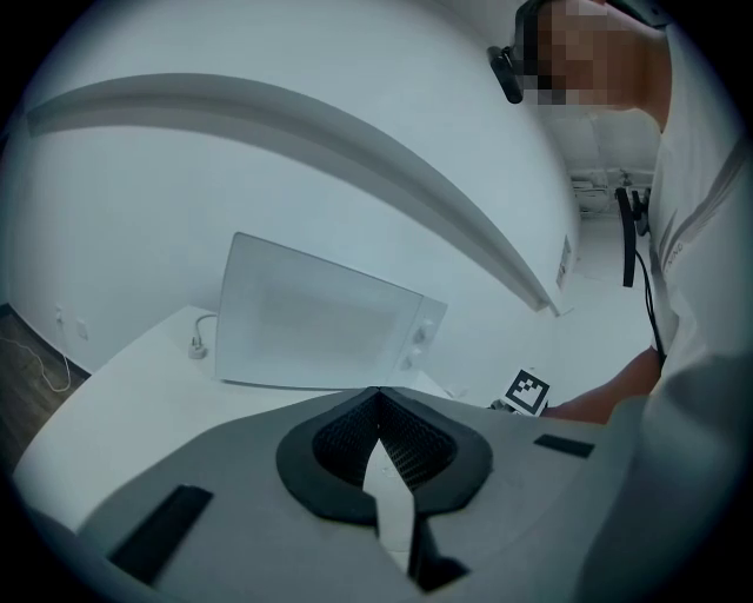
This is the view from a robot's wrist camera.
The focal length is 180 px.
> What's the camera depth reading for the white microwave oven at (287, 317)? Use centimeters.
26.0 cm
